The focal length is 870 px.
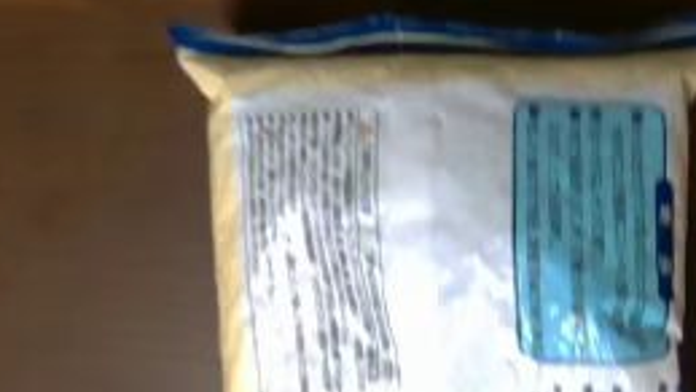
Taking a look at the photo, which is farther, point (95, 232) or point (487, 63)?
point (95, 232)

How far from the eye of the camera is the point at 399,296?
201 millimetres

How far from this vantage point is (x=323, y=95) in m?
0.206

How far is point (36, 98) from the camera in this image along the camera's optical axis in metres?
0.268

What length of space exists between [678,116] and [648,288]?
1.58 inches

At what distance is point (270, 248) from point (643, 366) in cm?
8.8

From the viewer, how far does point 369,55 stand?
0.698ft

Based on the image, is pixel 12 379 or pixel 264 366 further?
pixel 12 379

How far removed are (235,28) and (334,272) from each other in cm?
8.5

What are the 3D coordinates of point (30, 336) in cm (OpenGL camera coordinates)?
(-10.1, -4.5, -27.7)

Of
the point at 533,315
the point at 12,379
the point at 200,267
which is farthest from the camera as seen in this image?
the point at 12,379

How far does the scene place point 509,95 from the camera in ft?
0.647

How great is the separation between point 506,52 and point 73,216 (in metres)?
0.142

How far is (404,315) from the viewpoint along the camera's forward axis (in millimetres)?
201

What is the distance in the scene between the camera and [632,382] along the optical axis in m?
0.185

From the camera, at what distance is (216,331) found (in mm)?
260

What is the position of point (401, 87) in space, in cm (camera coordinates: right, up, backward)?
(1.2, 2.5, -20.2)

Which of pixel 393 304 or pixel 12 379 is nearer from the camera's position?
pixel 393 304

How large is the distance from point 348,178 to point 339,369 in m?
0.046

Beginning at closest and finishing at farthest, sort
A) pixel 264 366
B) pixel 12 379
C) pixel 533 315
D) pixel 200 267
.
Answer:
1. pixel 533 315
2. pixel 264 366
3. pixel 200 267
4. pixel 12 379

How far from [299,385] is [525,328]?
56 millimetres

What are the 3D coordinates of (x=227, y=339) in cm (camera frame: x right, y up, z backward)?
(-3.0, -3.6, -21.7)

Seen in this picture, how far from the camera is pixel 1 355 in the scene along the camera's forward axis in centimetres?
28.0
